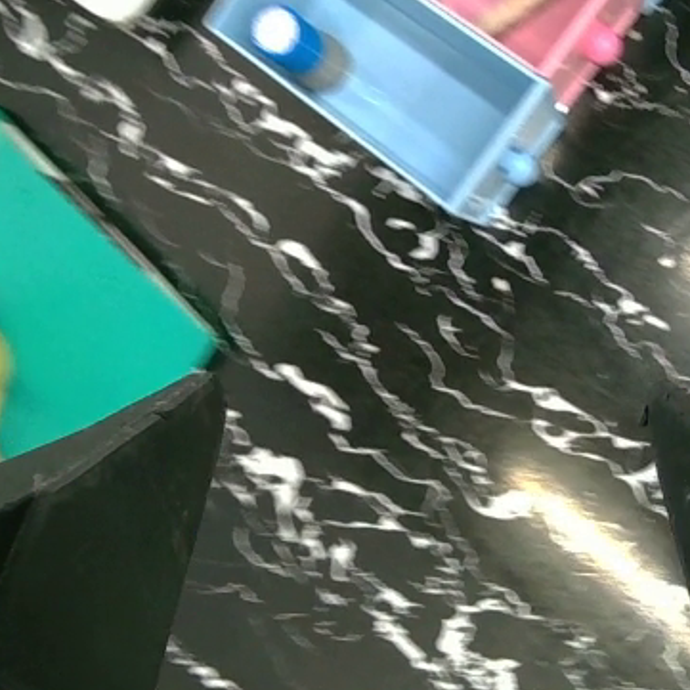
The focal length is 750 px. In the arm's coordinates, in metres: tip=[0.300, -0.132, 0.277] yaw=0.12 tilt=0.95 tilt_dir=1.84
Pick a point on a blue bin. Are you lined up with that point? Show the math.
Blue bin: at (434, 98)
Spot straight below the gripper: (537, 367)
Error right in the image ≈ -0.058 m
Error up in the image ≈ 0.153 m
Image right, in the arm's axes = (cos(yaw), sin(yaw)) = (cos(0.12), sin(0.12)) = (0.993, 0.120)
Image up, in the arm's axes = (-sin(yaw), cos(yaw)) = (-0.120, 0.993)
Move = error right × image right + error up × image up = -0.058 × (0.993, 0.120) + 0.153 × (-0.120, 0.993) = (-0.076, 0.145) m
Target = tip + move = (0.300, -0.132) + (-0.076, 0.145) = (0.224, 0.013) m
Length of the move = √((-0.076)² + 0.145²) = 0.164 m
Lined up (within 0.02 m)? 0.164 ≥ 0.02, so no
